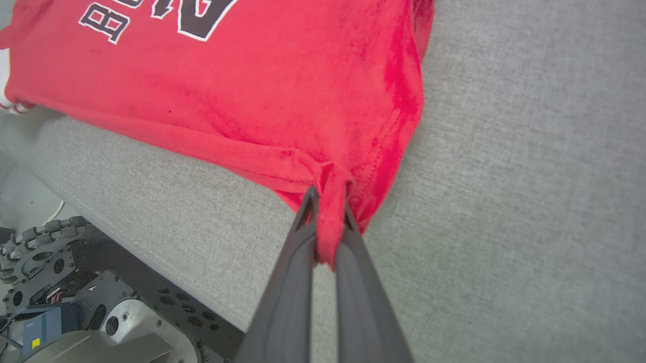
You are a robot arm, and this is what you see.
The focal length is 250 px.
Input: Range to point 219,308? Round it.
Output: 0.15 m
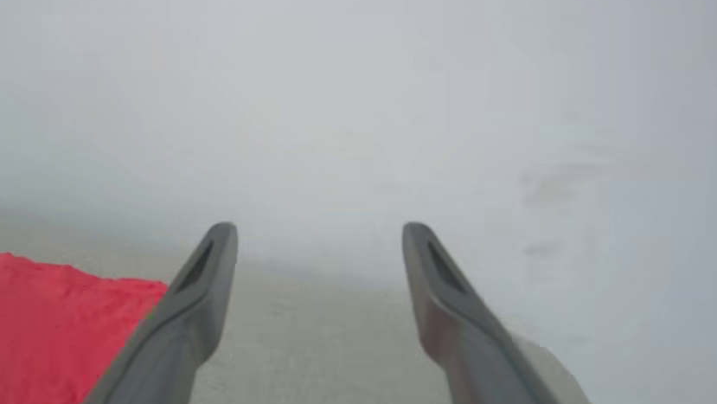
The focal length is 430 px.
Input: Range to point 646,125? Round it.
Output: 0.47 m
